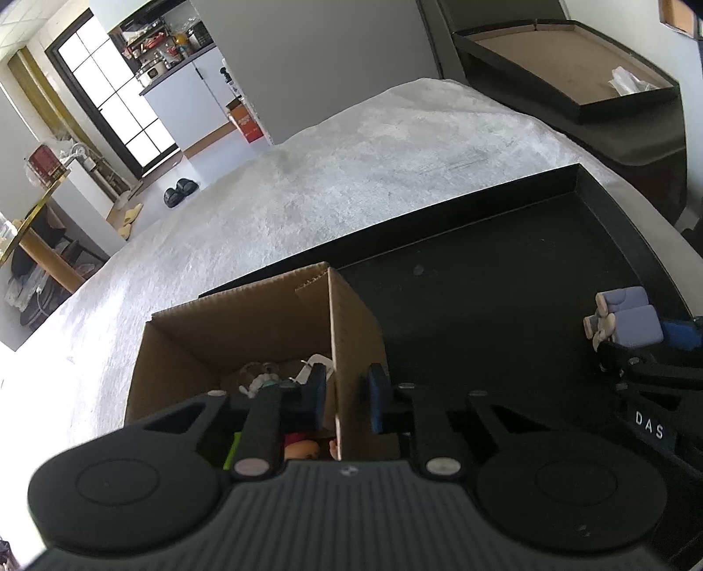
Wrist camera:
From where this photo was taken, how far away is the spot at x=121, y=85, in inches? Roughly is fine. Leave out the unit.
74
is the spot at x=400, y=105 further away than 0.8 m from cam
no
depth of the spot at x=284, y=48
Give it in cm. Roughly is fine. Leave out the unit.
106
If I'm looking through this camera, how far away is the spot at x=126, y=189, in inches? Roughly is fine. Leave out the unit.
96
